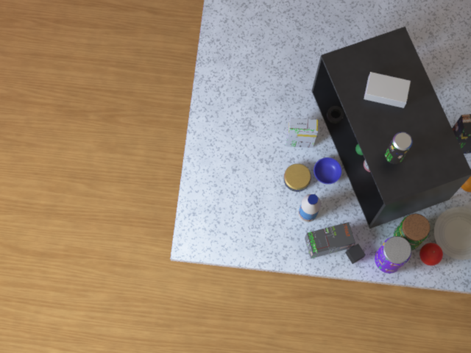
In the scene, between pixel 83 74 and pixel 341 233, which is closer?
pixel 341 233

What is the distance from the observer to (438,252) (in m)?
2.865

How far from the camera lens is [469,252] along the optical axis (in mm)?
2917

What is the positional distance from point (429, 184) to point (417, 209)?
25.0 centimetres

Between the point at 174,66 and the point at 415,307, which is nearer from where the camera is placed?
the point at 415,307

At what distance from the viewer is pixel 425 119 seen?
274.4cm

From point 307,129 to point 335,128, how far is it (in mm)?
190

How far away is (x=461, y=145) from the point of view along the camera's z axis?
9.608 feet

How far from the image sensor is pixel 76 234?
3692 millimetres

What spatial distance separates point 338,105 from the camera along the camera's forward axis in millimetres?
3049

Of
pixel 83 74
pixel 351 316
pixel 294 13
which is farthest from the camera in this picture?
pixel 83 74

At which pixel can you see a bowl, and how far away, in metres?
[327,170], 2.991 metres

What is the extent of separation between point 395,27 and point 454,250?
0.765 m

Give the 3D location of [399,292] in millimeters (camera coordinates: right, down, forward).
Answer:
(629, 445, 3652)

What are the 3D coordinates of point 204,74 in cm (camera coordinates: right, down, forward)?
(-9.9, -33.0, 307.9)

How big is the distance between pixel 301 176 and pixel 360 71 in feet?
1.266

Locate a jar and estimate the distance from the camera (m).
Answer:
(393, 254), 2.769 m

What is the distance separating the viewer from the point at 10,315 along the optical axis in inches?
141.65

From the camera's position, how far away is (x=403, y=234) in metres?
2.813
